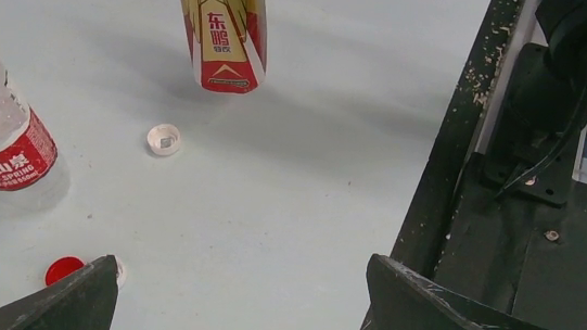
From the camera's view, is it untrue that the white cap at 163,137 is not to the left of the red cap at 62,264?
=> no
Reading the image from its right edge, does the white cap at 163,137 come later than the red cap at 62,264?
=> no
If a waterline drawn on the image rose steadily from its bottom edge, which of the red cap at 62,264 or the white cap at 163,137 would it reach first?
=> the red cap
